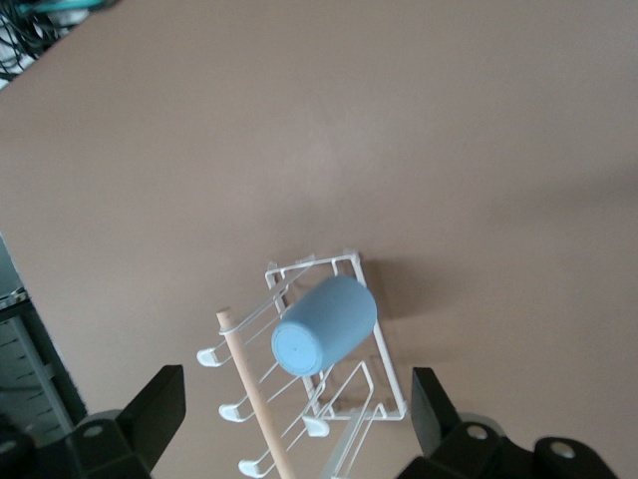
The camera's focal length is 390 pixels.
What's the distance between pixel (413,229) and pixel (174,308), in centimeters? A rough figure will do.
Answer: Approximately 42 centimeters.
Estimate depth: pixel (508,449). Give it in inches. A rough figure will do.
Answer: Looks like 4 inches.
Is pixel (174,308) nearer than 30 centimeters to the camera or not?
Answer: No
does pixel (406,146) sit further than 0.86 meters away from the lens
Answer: No
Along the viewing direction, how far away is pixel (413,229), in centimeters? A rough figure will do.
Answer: It's about 43 centimeters away.
